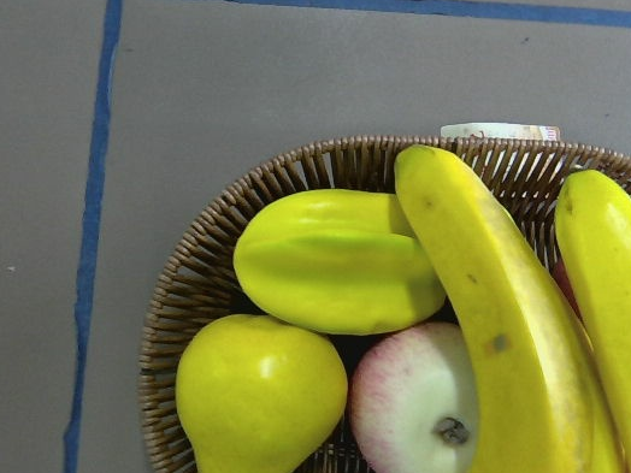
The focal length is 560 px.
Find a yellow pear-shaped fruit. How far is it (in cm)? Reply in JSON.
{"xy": [259, 380], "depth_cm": 22.9}
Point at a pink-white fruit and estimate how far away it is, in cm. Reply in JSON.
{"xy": [412, 388], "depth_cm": 23.1}
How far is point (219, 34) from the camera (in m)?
0.324
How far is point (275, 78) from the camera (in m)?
0.322
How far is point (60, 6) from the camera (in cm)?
32.3
